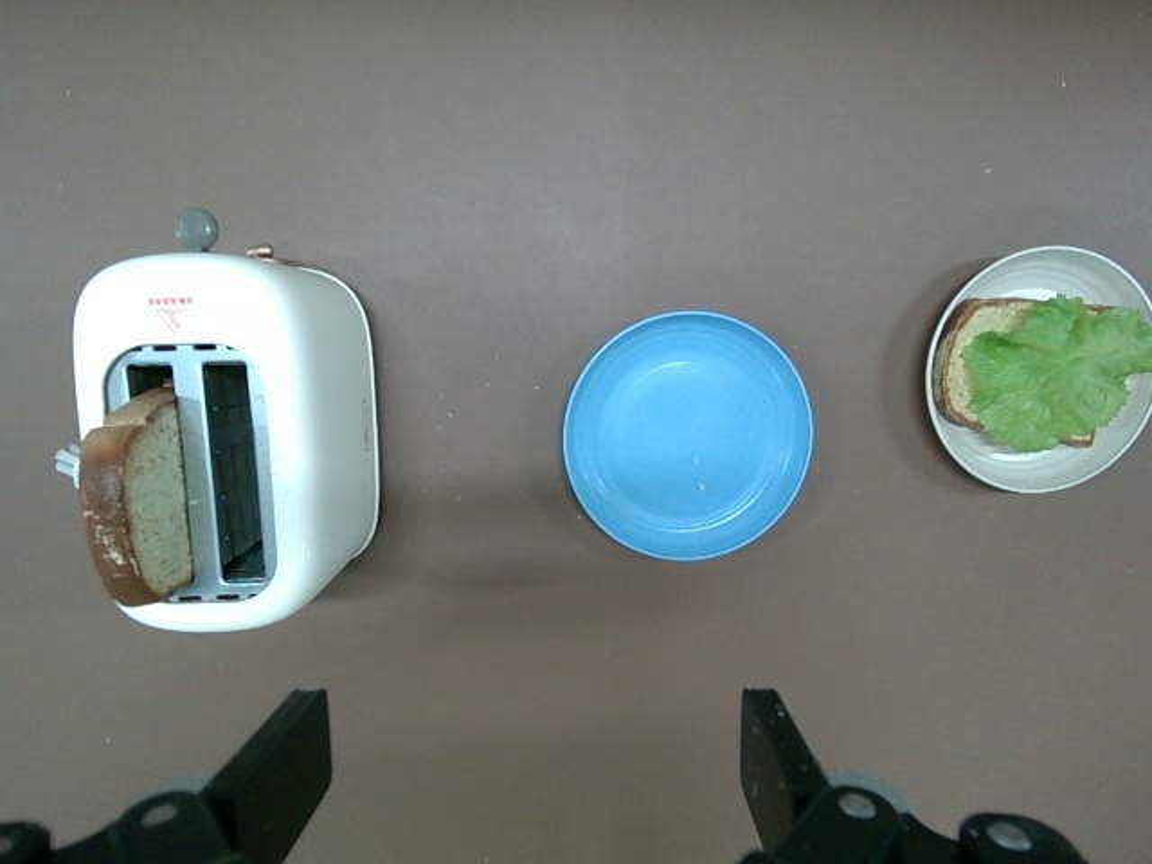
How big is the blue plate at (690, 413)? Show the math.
Actual size ~ 19.8 cm
Edge pixels: (564, 436), (812, 436)
Size in pixels = 812 - 564 = 248 px
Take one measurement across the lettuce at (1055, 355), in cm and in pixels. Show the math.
Actual size ~ 10.8 cm
Edge pixels: (1033, 310), (1093, 431)
Size in pixels = sqrt((1093 - 1033)**2 + (431 - 310)**2) = 135 px
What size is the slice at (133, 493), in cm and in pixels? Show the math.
Actual size ~ 10.5 cm
Edge pixels: (125, 405), (143, 604)
Size in pixels = sqrt((143 - 125)**2 + (604 - 405)**2) = 200 px
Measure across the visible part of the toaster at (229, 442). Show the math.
Actual size ~ 21.7 cm
Edge pixels: (214, 252), (245, 627)
Size in pixels = sqrt((245 - 214)**2 + (627 - 252)**2) = 376 px
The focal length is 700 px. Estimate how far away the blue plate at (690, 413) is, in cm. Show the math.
Depth = focal length * actual size / size in pixels = 700 * 19.8 / 248 = 55.9 cm
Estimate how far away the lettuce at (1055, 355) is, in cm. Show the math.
Depth = focal length * actual size / size in pixels = 700 * 10.8 / 135 = 56.0 cm
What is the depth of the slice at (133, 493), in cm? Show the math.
Depth = focal length * actual size / size in pixels = 700 * 10.5 / 200 = 36.8 cm
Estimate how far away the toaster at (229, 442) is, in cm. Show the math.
Depth = focal length * actual size / size in pixels = 700 * 21.7 / 376 = 40.4 cm
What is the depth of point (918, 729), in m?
0.623
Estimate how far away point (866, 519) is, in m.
0.592
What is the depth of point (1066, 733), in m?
0.630
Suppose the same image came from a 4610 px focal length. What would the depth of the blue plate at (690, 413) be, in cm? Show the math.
Depth = focal length * actual size / size in pixels = 4610 * 19.8 / 248 = 368.1 cm
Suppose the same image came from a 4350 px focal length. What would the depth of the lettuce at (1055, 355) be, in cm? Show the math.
Depth = focal length * actual size / size in pixels = 4350 * 10.8 / 135 = 348.0 cm
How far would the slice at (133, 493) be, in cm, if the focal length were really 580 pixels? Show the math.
Depth = focal length * actual size / size in pixels = 580 * 10.5 / 200 = 30.4 cm
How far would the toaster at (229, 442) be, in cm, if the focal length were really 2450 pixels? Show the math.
Depth = focal length * actual size / size in pixels = 2450 * 21.7 / 376 = 141.4 cm
